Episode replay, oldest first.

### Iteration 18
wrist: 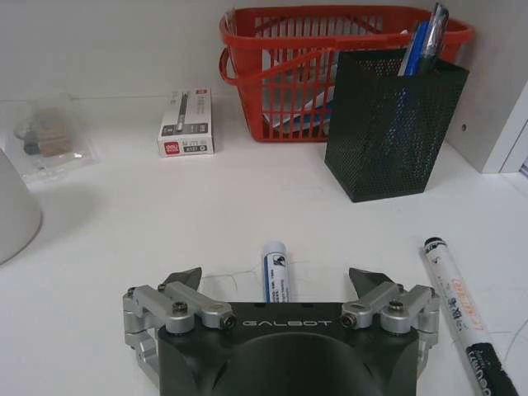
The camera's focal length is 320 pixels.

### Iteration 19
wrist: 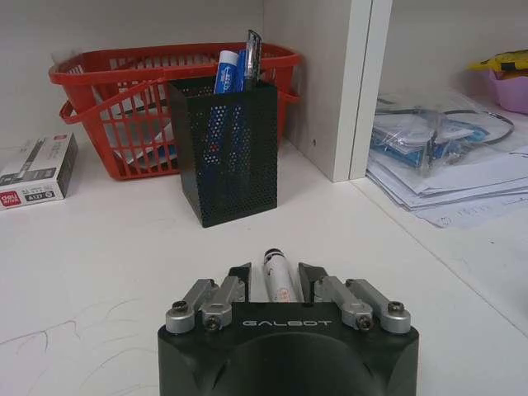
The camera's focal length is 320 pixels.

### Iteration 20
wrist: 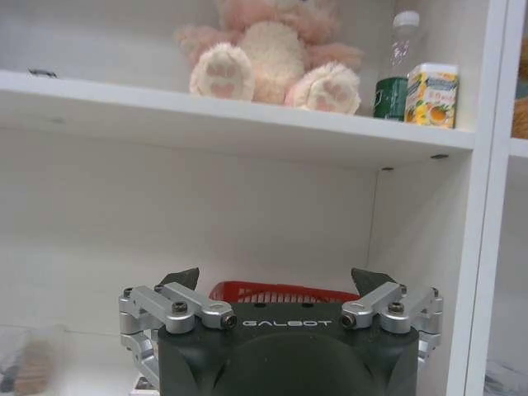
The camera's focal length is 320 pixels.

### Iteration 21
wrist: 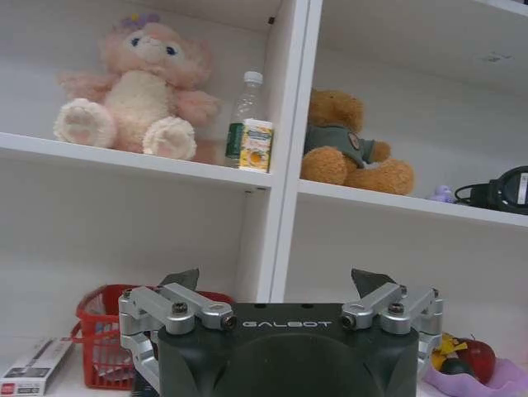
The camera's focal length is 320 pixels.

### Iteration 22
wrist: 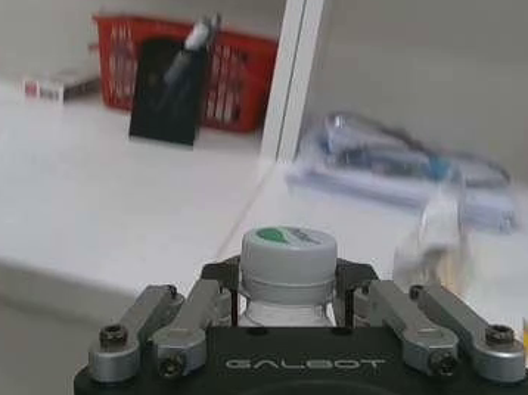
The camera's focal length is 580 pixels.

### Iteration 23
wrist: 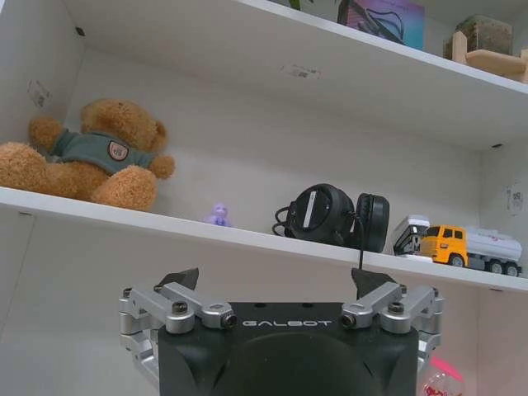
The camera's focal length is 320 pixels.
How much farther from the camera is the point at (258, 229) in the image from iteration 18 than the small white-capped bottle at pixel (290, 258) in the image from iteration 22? 7.5 centimetres
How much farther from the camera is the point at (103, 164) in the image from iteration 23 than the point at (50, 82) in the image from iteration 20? 18.6 centimetres
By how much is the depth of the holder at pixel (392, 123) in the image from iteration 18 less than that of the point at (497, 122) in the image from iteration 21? 54.9 centimetres
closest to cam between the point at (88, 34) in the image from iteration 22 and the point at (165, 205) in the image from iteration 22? the point at (165, 205) in the image from iteration 22
